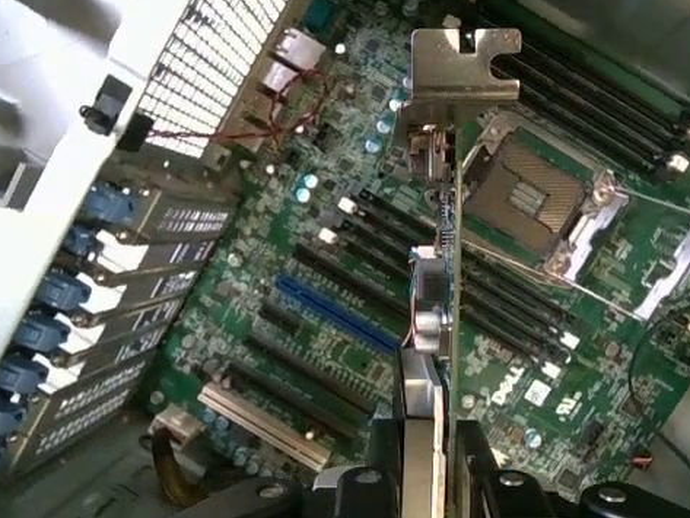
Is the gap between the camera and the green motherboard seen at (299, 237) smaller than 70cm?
Yes.

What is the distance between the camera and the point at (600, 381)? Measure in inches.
~12.9in.

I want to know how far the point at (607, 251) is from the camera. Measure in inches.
~12.8in.

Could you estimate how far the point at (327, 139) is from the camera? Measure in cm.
~34.0cm.

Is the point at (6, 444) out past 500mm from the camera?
No.

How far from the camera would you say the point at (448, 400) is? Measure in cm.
~14.7cm.

